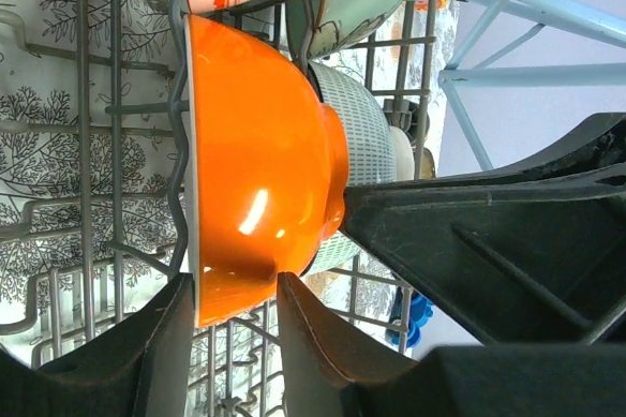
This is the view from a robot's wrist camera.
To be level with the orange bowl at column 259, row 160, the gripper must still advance 2.3 centimeters.
